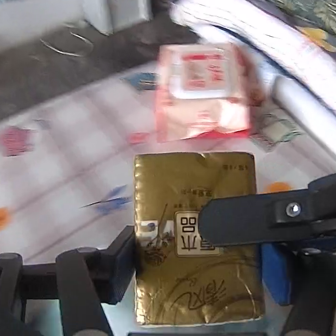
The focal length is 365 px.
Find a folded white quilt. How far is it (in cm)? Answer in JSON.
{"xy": [291, 49], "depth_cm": 46.9}
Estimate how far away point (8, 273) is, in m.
0.082
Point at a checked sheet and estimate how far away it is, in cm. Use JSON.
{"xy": [40, 169], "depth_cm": 44.7}
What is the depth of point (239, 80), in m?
0.468
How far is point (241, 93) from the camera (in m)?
0.447
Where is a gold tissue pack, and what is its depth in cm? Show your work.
Pixel: (197, 237)
Endpoints: (197, 153), (199, 324)
Span in the image = sqrt((199 - 197)**2 + (324 - 153)**2) = 171 px
Physical span ~ 6.7 cm
Depth = focal length * physical span / span in the image = 365 * 6.7 / 171 = 14.3 cm
